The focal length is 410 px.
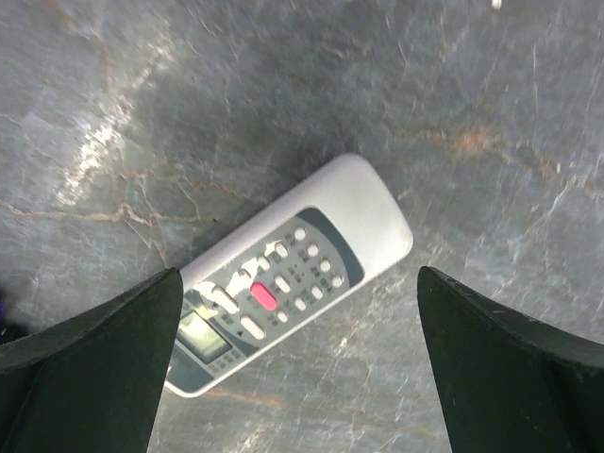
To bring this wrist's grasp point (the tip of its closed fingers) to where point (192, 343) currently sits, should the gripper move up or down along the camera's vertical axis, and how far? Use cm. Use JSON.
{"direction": "down", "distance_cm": 3.3}

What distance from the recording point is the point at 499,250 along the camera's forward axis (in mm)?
208

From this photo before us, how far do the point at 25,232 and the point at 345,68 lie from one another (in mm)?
144

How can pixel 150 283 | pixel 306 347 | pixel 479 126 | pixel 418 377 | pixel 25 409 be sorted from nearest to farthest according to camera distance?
pixel 25 409
pixel 150 283
pixel 479 126
pixel 306 347
pixel 418 377

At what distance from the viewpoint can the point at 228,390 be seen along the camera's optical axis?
0.705 feet

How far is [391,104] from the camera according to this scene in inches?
6.61

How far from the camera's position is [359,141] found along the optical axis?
172 millimetres

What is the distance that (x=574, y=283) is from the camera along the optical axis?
227 millimetres

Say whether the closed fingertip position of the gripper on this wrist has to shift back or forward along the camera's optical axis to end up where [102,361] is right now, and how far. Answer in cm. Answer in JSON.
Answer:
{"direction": "back", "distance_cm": 5.8}

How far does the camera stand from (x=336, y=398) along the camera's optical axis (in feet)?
0.758

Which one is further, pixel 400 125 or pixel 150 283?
pixel 400 125

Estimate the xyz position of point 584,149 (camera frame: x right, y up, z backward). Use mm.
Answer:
(135, 37, -193)

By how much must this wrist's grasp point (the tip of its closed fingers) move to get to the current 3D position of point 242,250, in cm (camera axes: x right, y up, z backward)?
(-2.3, 0.9, -1.6)

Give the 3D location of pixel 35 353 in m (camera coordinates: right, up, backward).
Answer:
(-0.051, -0.024, -0.077)

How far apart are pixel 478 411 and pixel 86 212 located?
0.155 metres

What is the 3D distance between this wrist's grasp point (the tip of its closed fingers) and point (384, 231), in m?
0.047

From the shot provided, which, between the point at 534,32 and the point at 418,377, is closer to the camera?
the point at 534,32

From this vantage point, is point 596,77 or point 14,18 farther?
point 596,77

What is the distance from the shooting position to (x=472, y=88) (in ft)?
0.561

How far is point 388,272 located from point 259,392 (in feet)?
0.312

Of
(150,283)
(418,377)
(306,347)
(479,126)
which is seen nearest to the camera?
(150,283)

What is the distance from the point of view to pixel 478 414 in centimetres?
9.8

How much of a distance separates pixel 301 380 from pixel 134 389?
0.128 m

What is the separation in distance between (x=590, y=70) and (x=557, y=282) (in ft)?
0.365

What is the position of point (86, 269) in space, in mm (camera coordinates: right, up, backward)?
(-92, -18, -174)

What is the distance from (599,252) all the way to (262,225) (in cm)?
18.8

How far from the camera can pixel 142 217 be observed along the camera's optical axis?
0.555 feet
